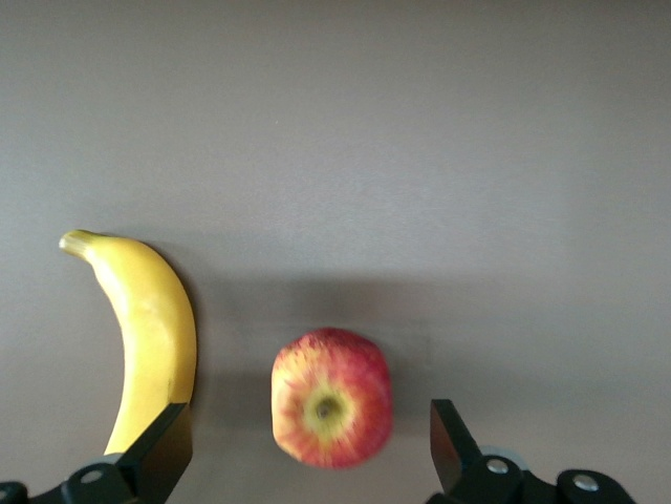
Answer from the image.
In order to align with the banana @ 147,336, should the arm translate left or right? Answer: Left
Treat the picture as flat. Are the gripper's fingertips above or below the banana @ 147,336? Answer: Below
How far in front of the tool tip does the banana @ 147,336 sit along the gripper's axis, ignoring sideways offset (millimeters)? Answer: 71 millimeters
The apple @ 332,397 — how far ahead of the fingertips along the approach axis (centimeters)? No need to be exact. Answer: 4 centimeters
